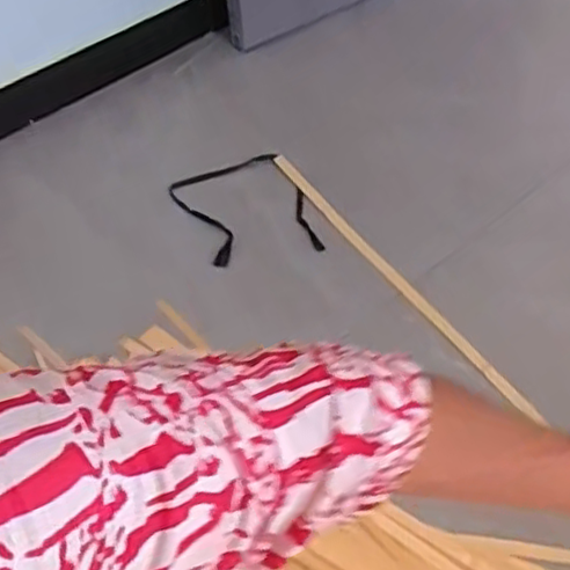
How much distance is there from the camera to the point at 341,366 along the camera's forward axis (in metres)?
0.336

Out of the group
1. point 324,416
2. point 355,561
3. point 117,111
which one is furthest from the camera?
point 117,111

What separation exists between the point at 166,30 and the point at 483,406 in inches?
58.20

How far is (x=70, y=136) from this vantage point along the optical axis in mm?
1377

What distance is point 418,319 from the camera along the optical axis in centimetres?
113.6

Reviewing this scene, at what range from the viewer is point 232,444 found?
0.895 ft

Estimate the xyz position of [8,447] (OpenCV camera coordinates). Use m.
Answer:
(-0.069, 0.041, 0.185)

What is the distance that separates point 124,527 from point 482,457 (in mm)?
228

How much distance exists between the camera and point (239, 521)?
0.274 meters

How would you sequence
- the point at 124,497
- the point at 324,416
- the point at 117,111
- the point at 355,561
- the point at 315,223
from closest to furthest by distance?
the point at 124,497, the point at 324,416, the point at 355,561, the point at 315,223, the point at 117,111

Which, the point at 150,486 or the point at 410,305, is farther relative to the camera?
the point at 410,305

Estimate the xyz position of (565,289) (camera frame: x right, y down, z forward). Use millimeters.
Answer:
(437, 7, 1185)

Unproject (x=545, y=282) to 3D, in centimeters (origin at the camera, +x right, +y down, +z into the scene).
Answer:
(40.6, -0.4, 119.0)

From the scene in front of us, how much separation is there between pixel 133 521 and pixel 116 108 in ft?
4.395

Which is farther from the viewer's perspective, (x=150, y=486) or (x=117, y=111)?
(x=117, y=111)

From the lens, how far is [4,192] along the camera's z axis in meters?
1.325

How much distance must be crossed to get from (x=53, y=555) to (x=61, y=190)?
4.072ft

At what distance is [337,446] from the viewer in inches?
12.61

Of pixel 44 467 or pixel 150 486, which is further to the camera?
pixel 150 486

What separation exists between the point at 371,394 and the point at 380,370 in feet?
0.050

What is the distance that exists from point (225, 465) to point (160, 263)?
38.91 inches

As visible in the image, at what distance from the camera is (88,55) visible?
1.731 m

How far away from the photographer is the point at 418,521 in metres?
0.858
